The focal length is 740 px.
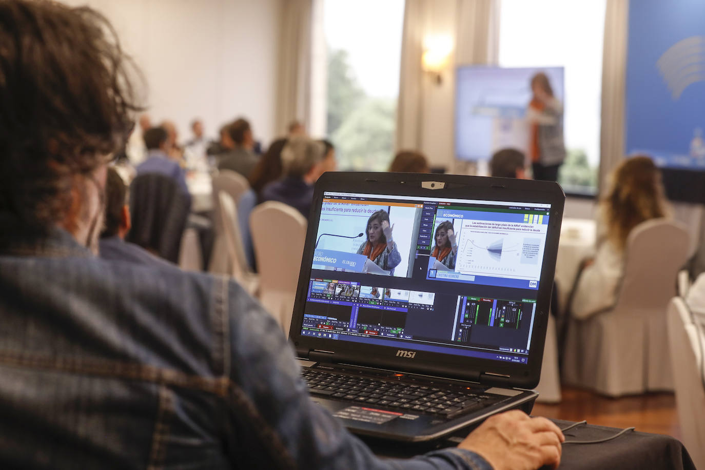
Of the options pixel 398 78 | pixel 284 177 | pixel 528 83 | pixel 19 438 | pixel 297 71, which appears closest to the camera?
pixel 19 438

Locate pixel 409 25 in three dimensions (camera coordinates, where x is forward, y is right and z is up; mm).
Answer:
(8453, 651, 2379)

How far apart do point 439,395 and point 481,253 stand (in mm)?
259

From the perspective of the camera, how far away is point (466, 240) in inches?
48.5

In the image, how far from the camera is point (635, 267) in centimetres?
385

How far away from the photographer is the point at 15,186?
0.63m

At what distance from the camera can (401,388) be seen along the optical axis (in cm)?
111

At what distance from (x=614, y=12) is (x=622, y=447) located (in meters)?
6.45

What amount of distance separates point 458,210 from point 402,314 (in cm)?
20

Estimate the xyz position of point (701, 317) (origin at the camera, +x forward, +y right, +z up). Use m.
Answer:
(1.88, 0.88, -0.21)

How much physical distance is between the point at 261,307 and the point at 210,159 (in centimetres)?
695

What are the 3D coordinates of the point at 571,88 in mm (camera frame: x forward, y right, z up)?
(7074, 2089, 1395)

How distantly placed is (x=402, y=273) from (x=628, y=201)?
9.93 ft

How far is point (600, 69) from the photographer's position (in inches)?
271

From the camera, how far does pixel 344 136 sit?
9.89 metres

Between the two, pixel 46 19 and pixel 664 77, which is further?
pixel 664 77

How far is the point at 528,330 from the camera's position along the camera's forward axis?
3.82 feet

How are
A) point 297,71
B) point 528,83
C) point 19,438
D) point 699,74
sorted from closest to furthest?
point 19,438
point 699,74
point 528,83
point 297,71

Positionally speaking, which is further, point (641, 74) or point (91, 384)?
point (641, 74)

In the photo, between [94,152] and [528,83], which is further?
[528,83]

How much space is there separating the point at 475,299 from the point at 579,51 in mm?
6476

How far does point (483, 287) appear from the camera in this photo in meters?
1.21

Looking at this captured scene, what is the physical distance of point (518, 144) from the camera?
6.63 metres
